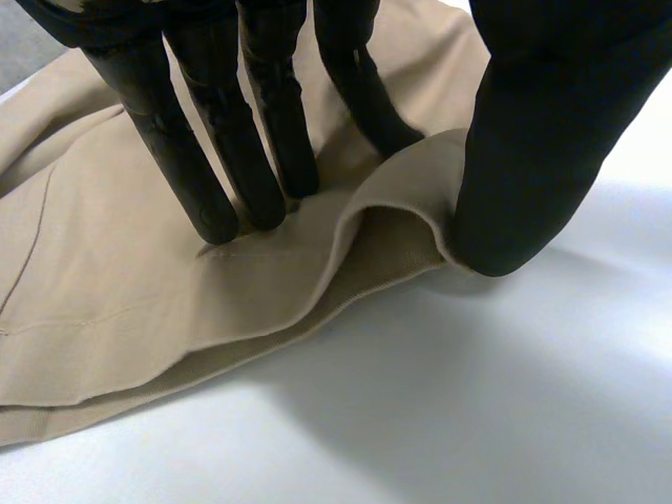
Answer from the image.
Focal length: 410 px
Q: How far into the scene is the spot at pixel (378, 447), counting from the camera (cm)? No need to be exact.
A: 10cm.
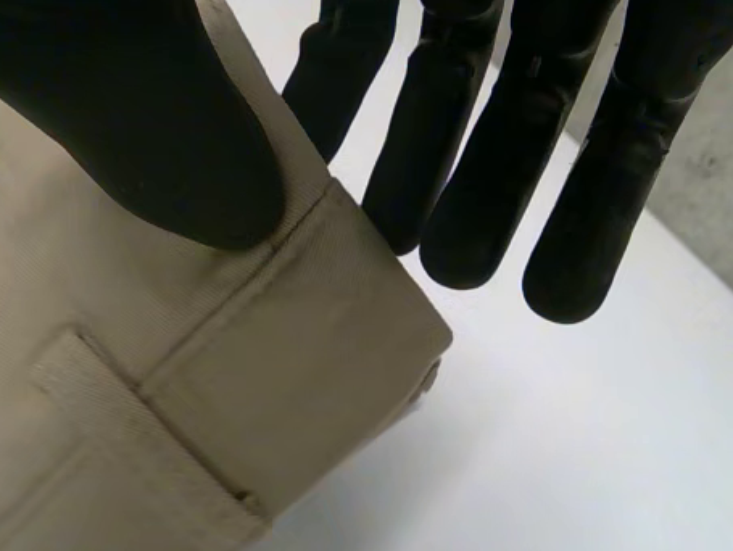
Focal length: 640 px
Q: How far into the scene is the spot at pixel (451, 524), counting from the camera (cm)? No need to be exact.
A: 28cm.
